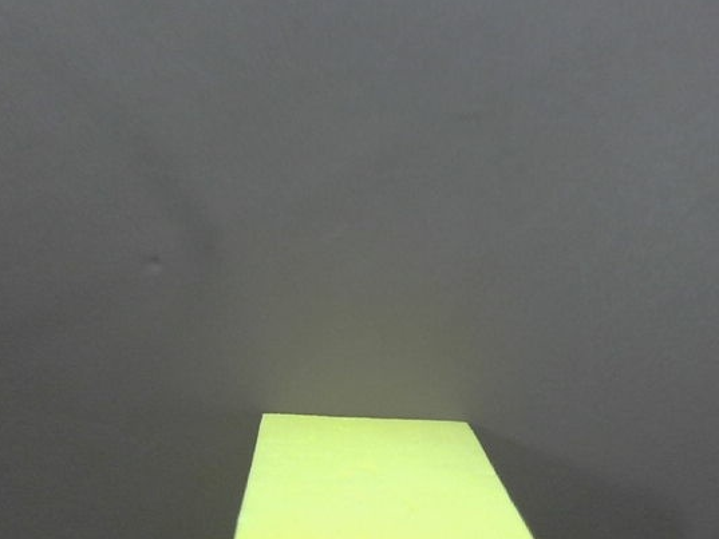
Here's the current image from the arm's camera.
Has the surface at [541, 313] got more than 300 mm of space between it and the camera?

no

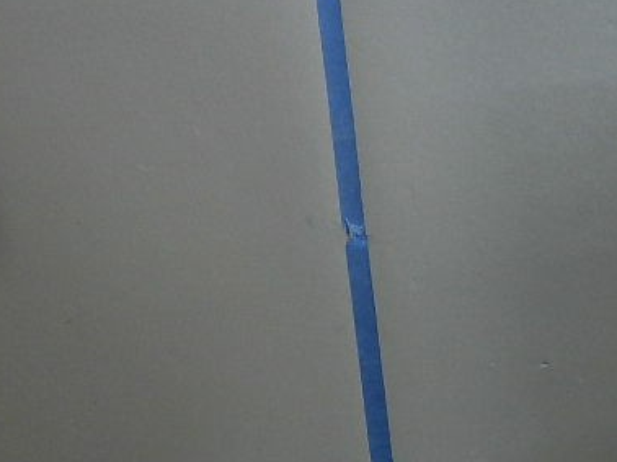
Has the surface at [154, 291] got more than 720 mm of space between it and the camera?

no

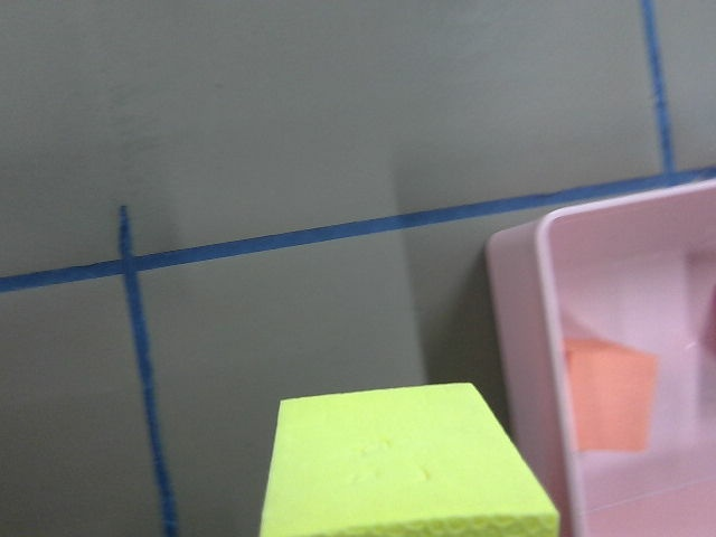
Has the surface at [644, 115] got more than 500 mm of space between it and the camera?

no

